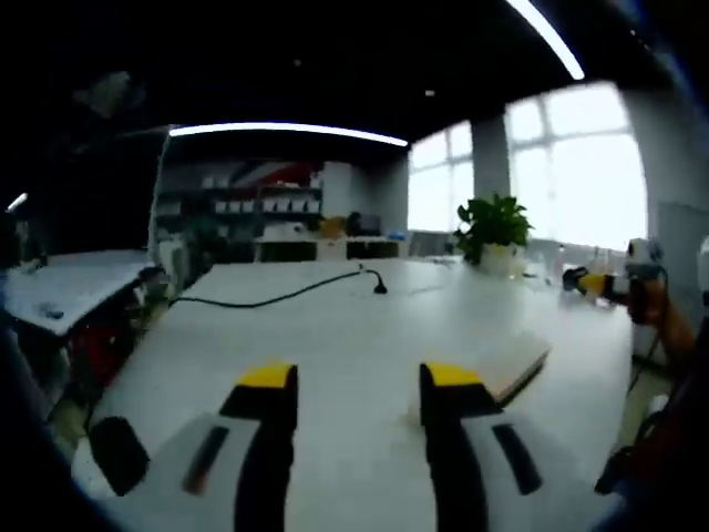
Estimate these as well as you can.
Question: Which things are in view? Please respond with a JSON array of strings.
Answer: ["gripper fingers", "white table", "black cable", "potted plant", "flat rectangular object", "hand holding a device", "windows", "shelves", "ceiling strip lights"]

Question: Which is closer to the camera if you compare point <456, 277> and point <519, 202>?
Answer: Point <456, 277>

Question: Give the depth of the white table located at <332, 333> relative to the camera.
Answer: Approx. 14.6 in

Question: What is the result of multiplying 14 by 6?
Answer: 84

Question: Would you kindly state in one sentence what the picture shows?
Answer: The picture shows a gripper's view over a white table in a room with large windows, a leafy plant and shelving.

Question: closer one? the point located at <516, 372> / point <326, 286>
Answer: The point located at <516, 372>

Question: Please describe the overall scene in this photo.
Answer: The photo shows an indoor workspace with a large white table, seen through a wide-angle lens with two black, grey and yellow gripper fingers in the foreground. A black cable, a flat rectangular object and a potted green plant are on the table, and a person's hand is holding a device with a yellow part at the right. Shelves and bright windows are visible in the background beneath a dark ceiling with strip lights.

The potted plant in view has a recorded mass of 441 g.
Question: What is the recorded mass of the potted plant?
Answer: 441 g

